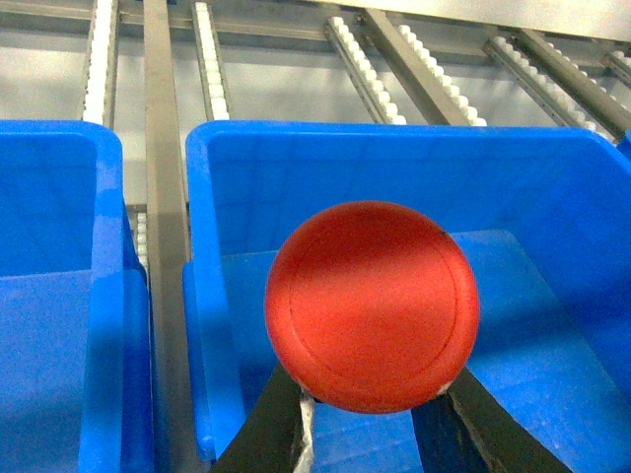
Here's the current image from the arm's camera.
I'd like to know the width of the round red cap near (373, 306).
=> 3.6 cm
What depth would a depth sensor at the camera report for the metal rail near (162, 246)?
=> 40.3 cm
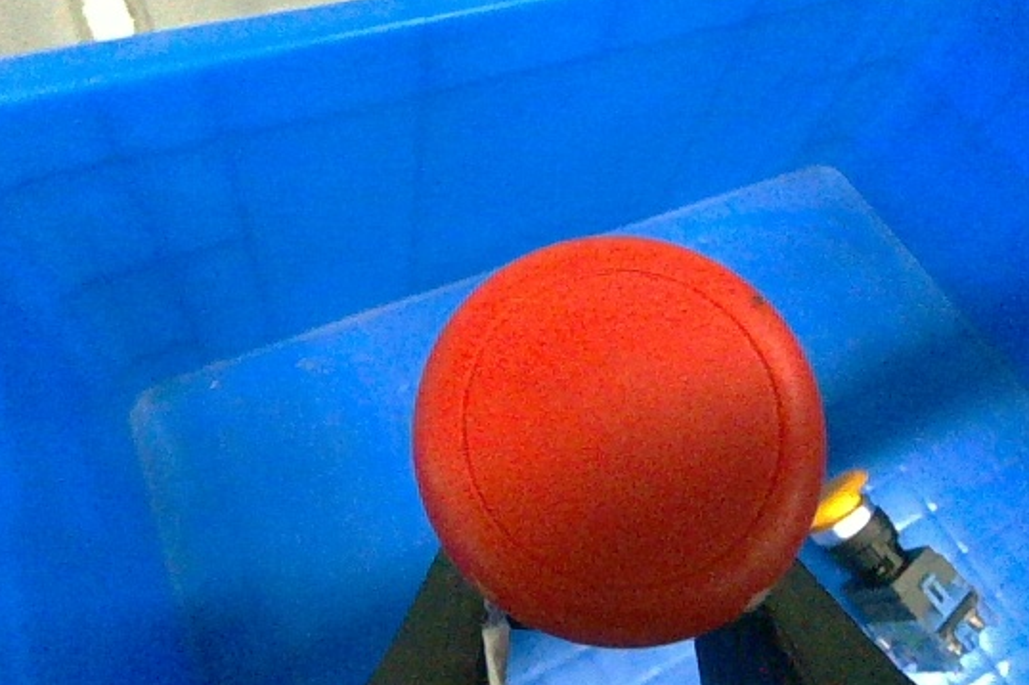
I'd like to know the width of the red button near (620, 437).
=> 3.6 cm
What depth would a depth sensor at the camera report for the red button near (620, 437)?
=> 6.6 cm
